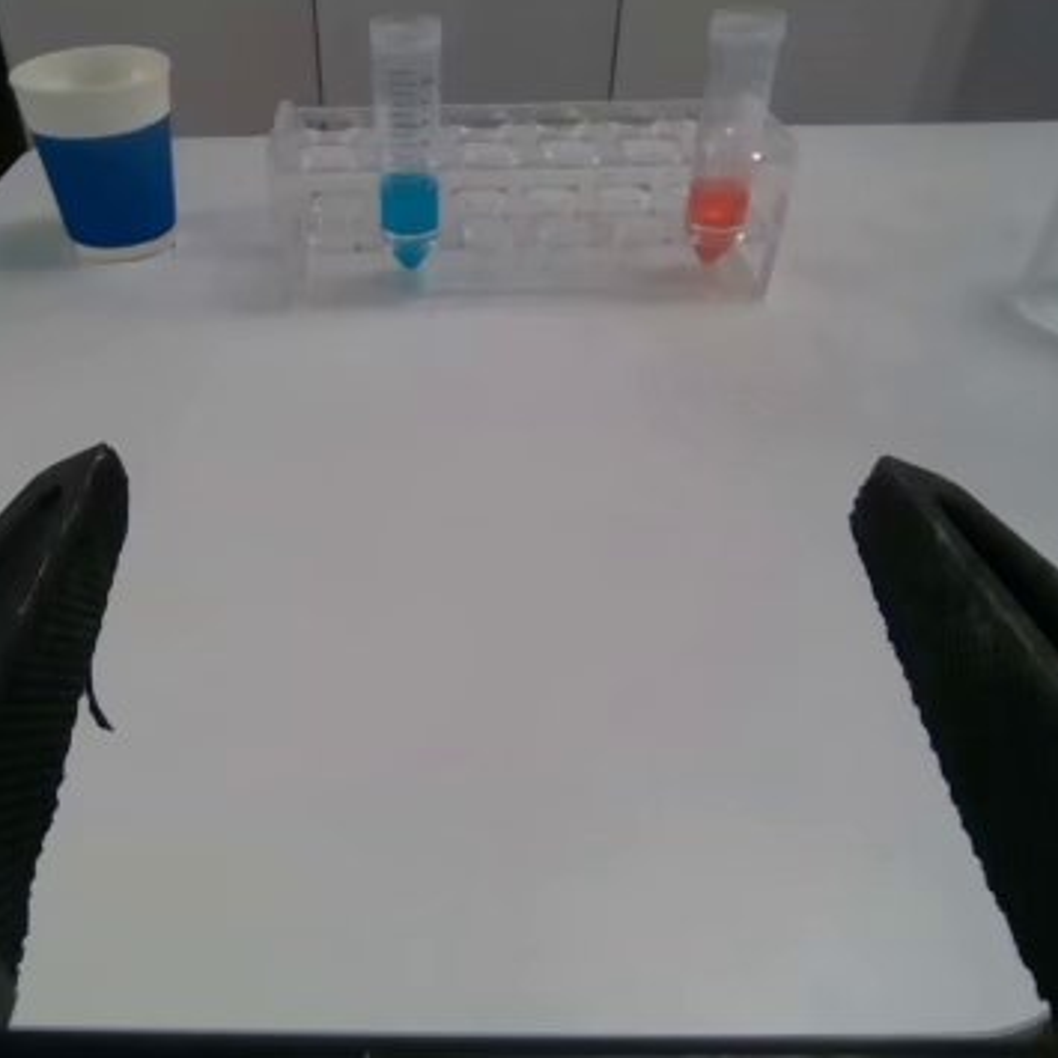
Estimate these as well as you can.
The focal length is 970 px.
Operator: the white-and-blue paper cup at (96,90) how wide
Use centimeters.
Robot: My estimate is 6.4 cm.
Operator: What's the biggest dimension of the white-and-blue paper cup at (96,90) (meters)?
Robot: Approximately 0.106 m.
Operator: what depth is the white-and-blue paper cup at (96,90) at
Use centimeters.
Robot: About 45.0 cm.
